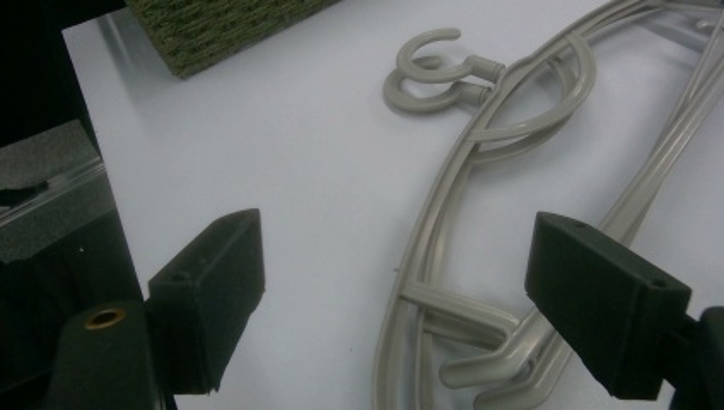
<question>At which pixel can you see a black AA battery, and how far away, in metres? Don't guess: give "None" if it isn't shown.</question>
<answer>None</answer>
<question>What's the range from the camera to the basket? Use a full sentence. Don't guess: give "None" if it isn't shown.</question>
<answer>The picture puts the basket at a depth of 0.319 metres.</answer>
